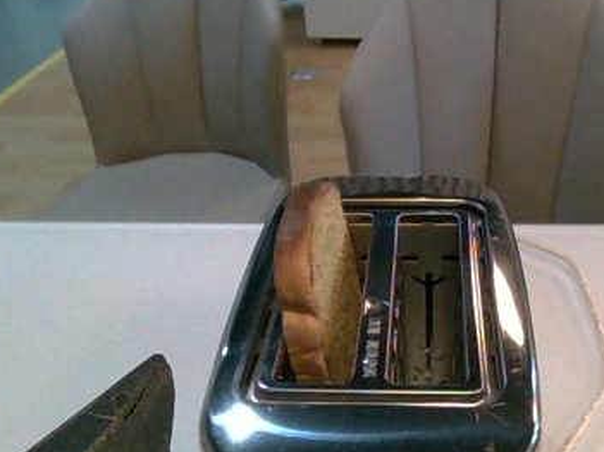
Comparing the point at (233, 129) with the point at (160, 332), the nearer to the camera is the point at (160, 332).
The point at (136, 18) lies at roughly 147 centimeters from the camera.
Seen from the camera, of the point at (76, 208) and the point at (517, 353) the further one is the point at (76, 208).
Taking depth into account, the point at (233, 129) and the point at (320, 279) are 121 centimeters apart.
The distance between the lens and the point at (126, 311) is 68 centimeters.
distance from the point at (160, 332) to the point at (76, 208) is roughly 83 centimeters
